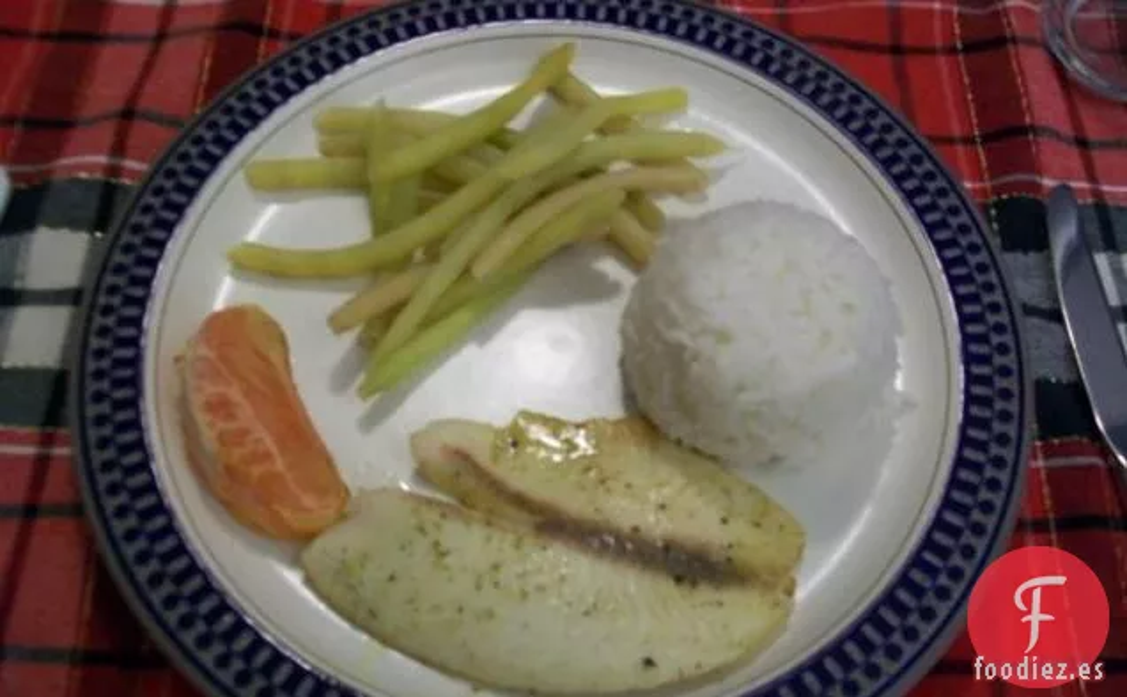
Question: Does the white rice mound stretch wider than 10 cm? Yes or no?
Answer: no

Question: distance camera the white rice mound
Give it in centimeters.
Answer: The camera is 51.2 cm from the white rice mound.

